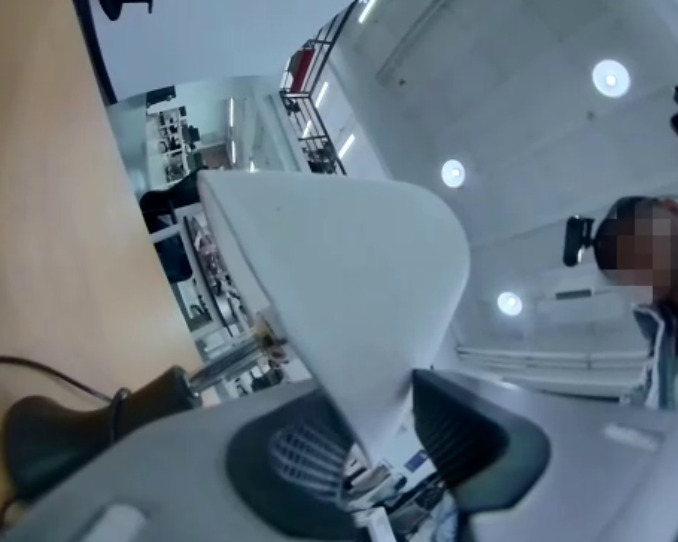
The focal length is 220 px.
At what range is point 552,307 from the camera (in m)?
2.929

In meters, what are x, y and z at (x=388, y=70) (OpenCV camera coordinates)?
(1.029, -4.930, 4.273)

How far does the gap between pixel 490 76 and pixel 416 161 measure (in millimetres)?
2410

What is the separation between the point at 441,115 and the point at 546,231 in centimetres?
319.4

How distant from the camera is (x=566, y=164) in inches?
91.96

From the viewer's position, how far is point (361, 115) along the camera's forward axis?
185.59 inches

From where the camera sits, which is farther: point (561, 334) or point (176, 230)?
point (561, 334)

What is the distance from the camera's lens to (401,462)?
115.80 inches

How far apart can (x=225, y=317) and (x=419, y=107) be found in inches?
214.15

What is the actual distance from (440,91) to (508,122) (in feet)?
5.333

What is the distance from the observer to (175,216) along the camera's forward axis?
5.132ft

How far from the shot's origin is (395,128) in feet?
15.515

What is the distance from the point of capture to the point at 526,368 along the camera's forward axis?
119.16 inches

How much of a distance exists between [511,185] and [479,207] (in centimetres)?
84.1

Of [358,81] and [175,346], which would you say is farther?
[358,81]

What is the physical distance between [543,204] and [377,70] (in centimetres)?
504.5

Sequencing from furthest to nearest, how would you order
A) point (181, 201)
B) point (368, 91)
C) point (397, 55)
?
point (368, 91) > point (397, 55) > point (181, 201)

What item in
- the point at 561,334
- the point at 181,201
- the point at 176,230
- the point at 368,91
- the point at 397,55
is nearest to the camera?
the point at 176,230

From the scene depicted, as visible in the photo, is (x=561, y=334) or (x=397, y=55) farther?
(x=397, y=55)

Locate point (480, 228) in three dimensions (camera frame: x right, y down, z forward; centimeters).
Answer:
(300.3, -91.4, 415.6)

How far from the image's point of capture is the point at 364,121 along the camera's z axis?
468.2 centimetres

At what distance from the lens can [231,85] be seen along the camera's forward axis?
3921mm

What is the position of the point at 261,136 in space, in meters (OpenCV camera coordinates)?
(-1.685, -2.775, 4.219)
